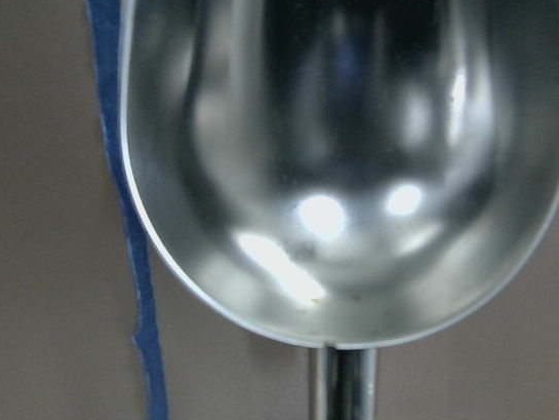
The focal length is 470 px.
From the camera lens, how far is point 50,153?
0.154 m

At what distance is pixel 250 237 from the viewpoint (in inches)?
5.11

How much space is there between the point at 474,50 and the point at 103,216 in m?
0.127

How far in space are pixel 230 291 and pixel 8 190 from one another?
8.7cm

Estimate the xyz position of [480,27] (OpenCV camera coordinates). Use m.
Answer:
(0.056, -0.051, 0.132)

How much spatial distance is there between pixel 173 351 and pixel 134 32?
115 mm

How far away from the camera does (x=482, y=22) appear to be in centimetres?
13.1

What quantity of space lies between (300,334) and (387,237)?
0.038 meters

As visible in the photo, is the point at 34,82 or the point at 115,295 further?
the point at 115,295

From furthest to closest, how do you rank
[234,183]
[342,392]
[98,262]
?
[98,262], [234,183], [342,392]

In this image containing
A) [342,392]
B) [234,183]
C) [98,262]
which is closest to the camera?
[342,392]

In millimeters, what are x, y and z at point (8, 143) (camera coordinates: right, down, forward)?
(-85, -21, 152)

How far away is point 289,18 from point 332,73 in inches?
0.74

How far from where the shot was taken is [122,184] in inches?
6.31

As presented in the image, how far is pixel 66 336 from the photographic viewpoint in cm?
17.5

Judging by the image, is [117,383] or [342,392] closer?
[342,392]

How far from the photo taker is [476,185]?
0.134 m

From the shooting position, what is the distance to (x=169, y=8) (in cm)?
12.6

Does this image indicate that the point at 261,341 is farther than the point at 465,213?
Yes

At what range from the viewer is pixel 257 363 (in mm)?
188

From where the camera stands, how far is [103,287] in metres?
0.170

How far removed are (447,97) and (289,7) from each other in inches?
1.99

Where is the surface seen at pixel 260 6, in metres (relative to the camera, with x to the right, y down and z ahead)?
(-0.005, -0.055, 0.129)
